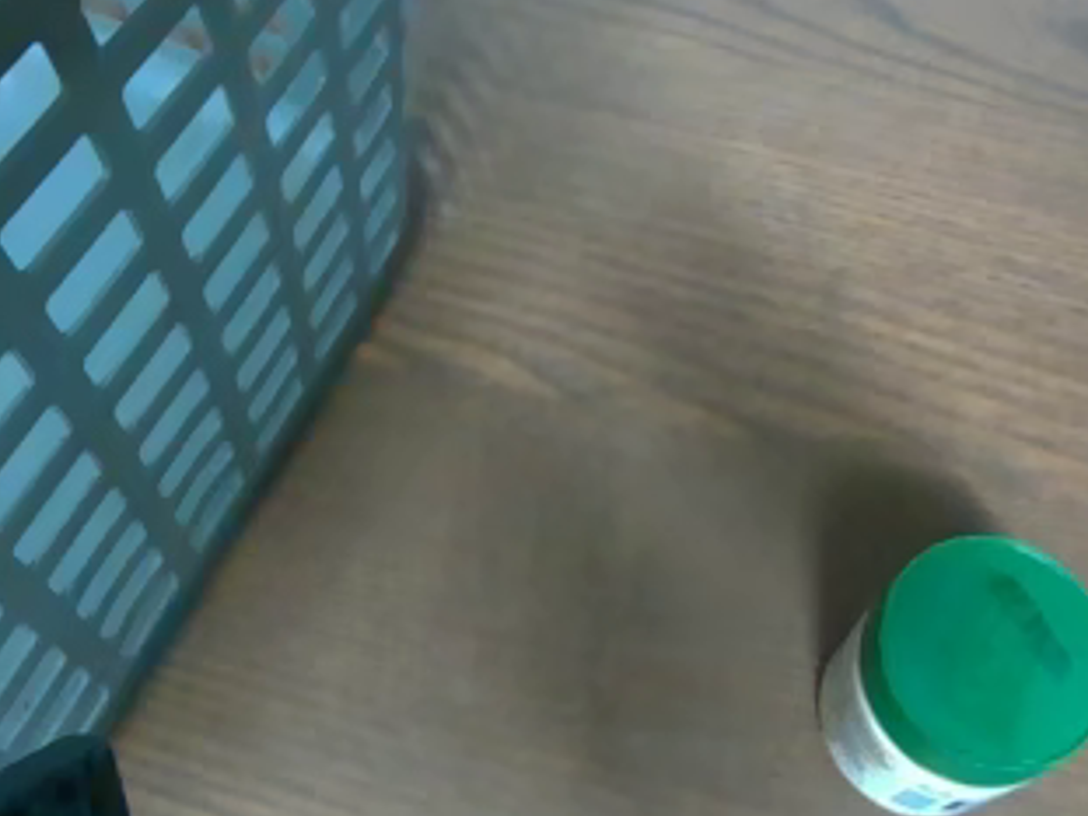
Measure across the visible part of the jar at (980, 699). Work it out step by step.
True size ≈ 6.2 cm
Edges: (879, 598), (1050, 769)
Size in pixels = √((1050 − 879)² + (769 − 598)²) = 242 px
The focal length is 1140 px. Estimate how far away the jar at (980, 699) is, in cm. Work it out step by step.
Depth = focal length × true size / size in pixels = 1140 × 6.2 / 242 = 29.2 cm
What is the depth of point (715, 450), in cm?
42.5
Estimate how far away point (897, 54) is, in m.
0.528
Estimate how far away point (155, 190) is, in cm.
23.3
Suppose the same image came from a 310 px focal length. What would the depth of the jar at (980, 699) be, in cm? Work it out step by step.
Depth = focal length × true size / size in pixels = 310 × 6.2 / 242 = 7.9 cm
